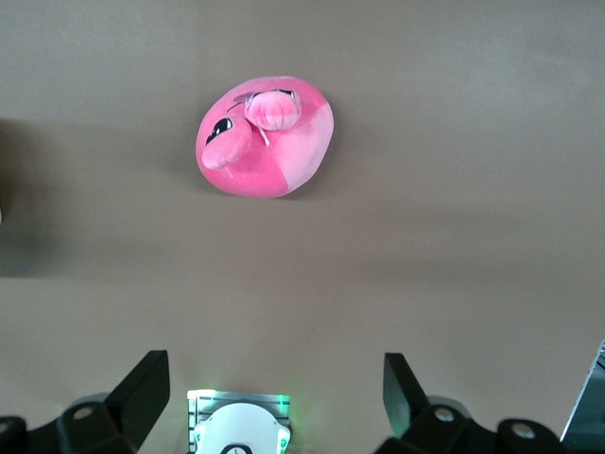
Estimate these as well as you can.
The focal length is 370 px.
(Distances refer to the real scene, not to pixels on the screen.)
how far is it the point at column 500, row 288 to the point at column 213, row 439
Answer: 579 millimetres
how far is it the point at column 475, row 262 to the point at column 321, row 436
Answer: 462 millimetres
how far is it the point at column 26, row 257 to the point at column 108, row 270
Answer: 132 millimetres
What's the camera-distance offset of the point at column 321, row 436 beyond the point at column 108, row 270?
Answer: 129 millimetres
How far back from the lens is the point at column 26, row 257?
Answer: 600 millimetres
